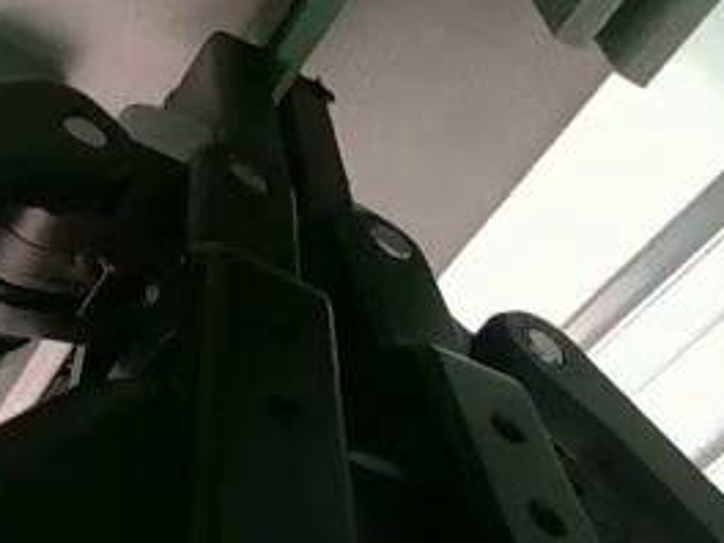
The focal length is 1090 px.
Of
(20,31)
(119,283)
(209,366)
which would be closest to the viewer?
(209,366)

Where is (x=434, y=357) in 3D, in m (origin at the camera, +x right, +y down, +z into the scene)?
(0.007, 0.008, 0.108)

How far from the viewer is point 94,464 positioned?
0.263 feet

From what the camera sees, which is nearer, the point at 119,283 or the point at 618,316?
the point at 119,283

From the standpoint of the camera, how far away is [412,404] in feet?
0.34

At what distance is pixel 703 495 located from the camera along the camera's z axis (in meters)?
0.12

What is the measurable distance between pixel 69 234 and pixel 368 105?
0.237ft

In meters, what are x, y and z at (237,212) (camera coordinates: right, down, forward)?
(-0.013, -0.006, 0.115)

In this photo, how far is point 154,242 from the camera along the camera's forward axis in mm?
117

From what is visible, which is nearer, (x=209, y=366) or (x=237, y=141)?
(x=209, y=366)

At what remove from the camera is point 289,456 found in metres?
0.08

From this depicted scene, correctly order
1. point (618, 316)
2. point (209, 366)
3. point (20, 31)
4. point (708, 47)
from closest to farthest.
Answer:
point (209, 366)
point (20, 31)
point (708, 47)
point (618, 316)

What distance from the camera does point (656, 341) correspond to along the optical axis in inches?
8.45

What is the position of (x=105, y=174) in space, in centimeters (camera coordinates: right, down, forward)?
(-2.7, -1.0, 11.2)

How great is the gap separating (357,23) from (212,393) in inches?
3.59

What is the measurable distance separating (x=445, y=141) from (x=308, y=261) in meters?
0.05

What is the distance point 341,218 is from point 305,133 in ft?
0.06

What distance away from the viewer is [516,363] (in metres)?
0.13

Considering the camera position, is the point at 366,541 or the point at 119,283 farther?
the point at 119,283

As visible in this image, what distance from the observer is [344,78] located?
0.17 metres

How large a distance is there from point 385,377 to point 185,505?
0.129ft

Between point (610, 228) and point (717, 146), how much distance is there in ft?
0.07

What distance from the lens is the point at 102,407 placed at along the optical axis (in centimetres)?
8.6
